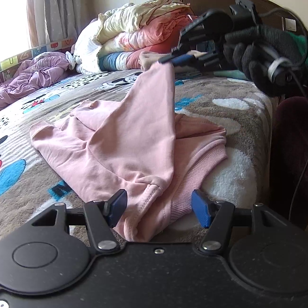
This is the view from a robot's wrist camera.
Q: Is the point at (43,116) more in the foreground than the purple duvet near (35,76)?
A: Yep
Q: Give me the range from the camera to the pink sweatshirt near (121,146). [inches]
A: Approximately 8.1 in
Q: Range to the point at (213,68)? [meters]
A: Approximately 0.272 m
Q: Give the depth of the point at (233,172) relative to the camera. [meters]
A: Approximately 0.191 m
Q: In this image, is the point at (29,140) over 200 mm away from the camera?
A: Yep
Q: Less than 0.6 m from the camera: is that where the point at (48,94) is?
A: Nope
